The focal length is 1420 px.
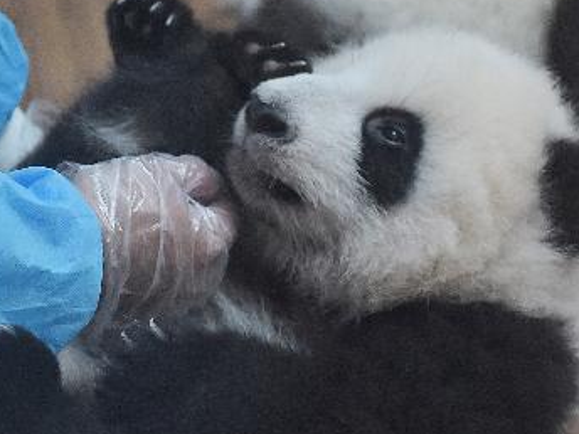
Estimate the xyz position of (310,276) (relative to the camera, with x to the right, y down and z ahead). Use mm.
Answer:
(31, 88, 2097)

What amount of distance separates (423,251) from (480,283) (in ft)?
0.30

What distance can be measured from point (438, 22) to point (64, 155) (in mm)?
815

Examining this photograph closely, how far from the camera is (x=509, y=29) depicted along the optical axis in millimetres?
2698

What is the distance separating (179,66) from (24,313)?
67 cm

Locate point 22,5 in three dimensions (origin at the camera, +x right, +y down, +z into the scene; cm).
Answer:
(-54, -43, 290)

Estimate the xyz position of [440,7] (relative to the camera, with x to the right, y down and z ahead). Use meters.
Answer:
(0.28, -0.39, 2.67)

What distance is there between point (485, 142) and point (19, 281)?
69 centimetres

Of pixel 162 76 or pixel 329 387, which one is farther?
pixel 162 76

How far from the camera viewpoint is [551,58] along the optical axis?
268cm

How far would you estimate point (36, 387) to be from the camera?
1.75 metres

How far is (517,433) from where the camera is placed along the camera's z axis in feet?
6.15

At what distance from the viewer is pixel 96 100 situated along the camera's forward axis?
230 centimetres

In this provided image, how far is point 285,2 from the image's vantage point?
275 cm

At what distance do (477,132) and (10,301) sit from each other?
0.70 meters

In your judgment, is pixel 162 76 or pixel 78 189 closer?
pixel 78 189

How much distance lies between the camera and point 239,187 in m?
2.12

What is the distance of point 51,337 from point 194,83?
0.62 metres

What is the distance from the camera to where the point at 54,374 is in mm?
1774

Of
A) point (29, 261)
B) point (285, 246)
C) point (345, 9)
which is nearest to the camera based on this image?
point (29, 261)

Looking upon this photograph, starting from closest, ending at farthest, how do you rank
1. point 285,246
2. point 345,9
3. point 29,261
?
point 29,261 → point 285,246 → point 345,9

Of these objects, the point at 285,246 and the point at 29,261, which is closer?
the point at 29,261

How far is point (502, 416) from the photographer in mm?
1863
